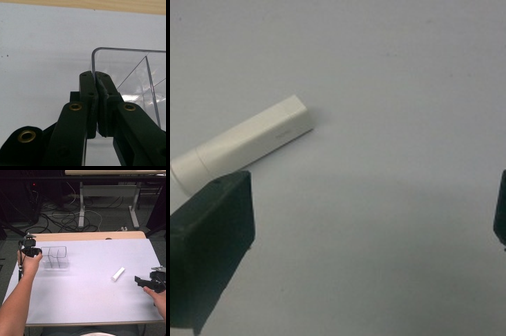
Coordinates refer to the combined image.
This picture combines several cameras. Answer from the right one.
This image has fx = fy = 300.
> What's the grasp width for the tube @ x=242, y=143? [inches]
Roughly 0.9 in.
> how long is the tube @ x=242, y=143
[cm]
Roughly 8.6 cm.
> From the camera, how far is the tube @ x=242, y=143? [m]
Roughly 0.181 m.
